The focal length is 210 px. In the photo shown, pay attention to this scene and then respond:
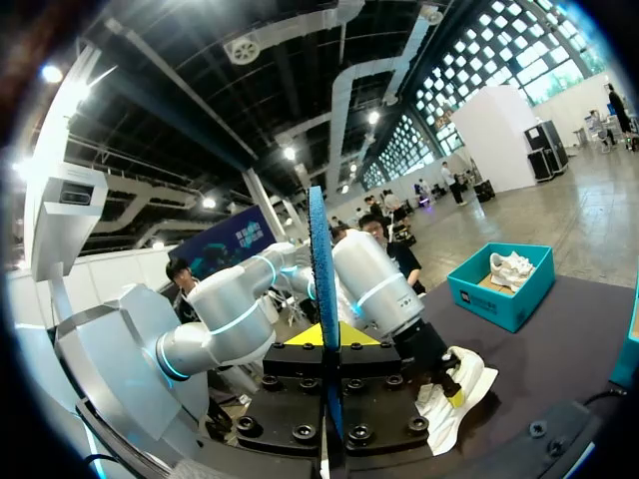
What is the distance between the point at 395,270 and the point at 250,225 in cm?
174.3

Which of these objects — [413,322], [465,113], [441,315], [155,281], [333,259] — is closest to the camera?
[413,322]

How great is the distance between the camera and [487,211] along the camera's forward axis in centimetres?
389.5

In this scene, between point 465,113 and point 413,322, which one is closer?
point 413,322

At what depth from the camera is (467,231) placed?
11.858ft

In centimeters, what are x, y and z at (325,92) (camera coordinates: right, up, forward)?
(-21.4, 434.3, 481.4)

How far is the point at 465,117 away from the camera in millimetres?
4118

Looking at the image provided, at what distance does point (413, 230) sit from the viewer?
5963mm

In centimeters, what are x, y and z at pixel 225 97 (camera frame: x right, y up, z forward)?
(-254.5, 348.1, 353.5)

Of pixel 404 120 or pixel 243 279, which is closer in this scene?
pixel 243 279

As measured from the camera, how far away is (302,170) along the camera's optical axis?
23.265ft

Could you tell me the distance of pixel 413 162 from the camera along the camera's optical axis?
691.8cm

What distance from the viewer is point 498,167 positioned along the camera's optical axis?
3951 millimetres

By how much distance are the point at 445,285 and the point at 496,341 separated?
521 mm

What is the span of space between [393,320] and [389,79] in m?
6.946

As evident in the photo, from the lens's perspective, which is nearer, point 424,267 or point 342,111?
point 424,267

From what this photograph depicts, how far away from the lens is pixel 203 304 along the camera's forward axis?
0.324m

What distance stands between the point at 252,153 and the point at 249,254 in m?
5.472

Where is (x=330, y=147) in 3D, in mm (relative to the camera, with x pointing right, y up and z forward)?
(-89, 3425, 6775)

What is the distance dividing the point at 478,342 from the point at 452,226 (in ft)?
15.414

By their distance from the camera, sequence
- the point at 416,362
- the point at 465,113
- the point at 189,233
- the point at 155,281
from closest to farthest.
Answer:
the point at 416,362, the point at 155,281, the point at 465,113, the point at 189,233

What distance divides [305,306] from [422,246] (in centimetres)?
280.4

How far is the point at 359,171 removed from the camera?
7.397 metres
